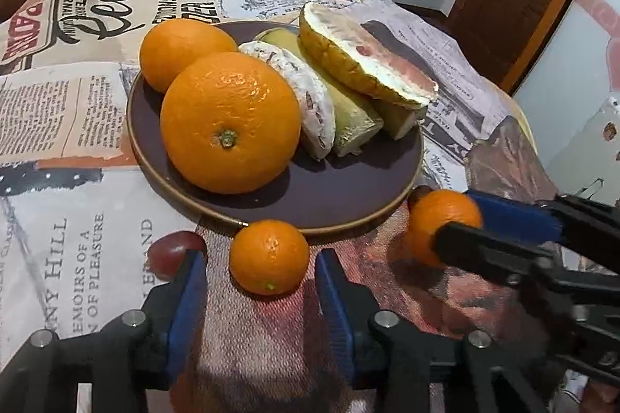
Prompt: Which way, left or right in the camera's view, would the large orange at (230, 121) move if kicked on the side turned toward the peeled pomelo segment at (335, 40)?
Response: Left.

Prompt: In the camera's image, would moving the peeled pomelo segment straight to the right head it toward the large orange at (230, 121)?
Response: No.

